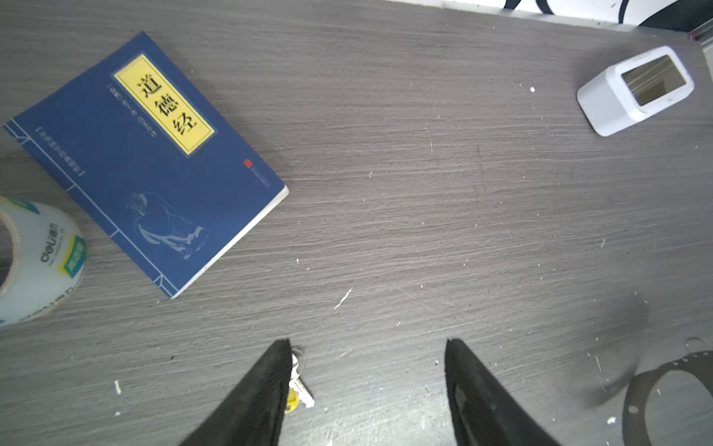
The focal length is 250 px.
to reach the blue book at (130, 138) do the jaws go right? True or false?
false
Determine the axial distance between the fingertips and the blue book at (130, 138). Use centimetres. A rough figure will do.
Something like 16 cm.
